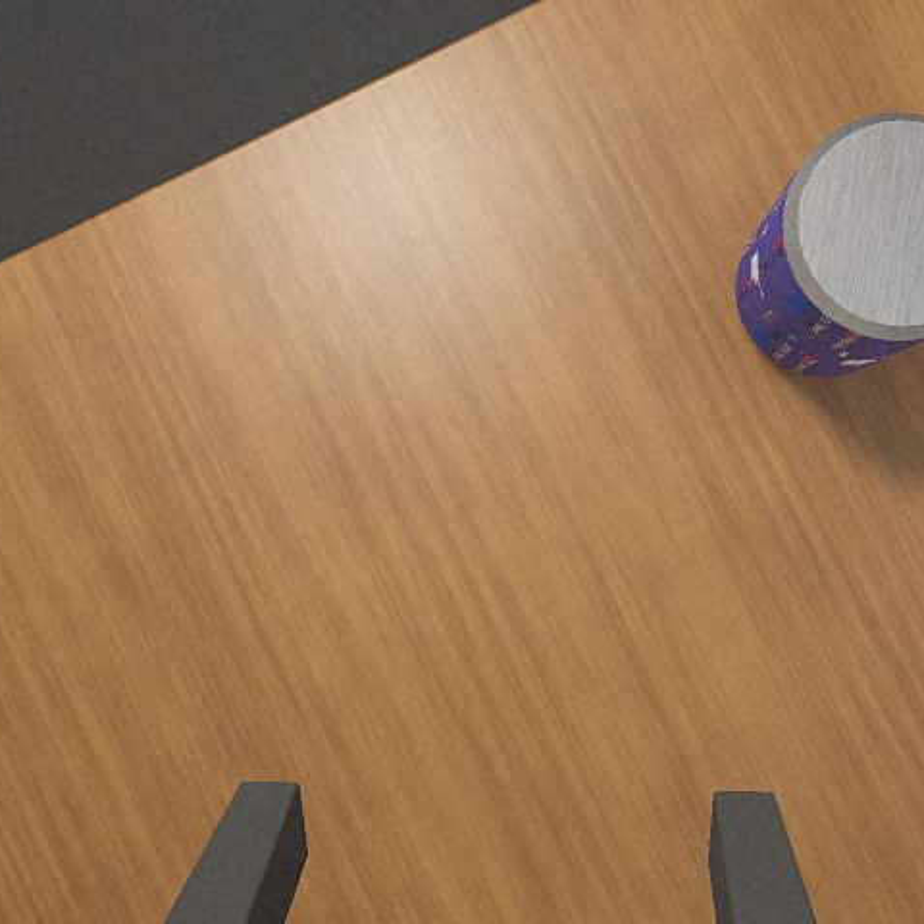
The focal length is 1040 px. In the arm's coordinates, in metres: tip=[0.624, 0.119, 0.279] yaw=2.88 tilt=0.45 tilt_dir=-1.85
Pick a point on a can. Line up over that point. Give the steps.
Can: at (874, 245)
Spot straight below the gripper: (555, 599)
Gap right in the image ~ 0.102 m
Gap up in the image ~ 0.124 m
Image right, in the arm's axes = (cos(yaw), sin(yaw)) = (cos(2.88), sin(2.88)) = (-0.966, 0.259)
Image up, in the arm's axes = (-sin(yaw), cos(yaw)) = (-0.259, -0.966)
Move = gap right * image right + gap up * image up = 0.102 * (-0.966, 0.259) + 0.124 * (-0.259, -0.966) = (-0.131, -0.093) m
New position = tip + move = (0.624, 0.119) + (-0.131, -0.093) = (0.493, 0.026) m
Length of the move = sqrt((-0.131)**2 + (-0.093)**2) = 0.161 m
Lined up before moving (within 0.02 m)? 0.161 >= 0.02, so no
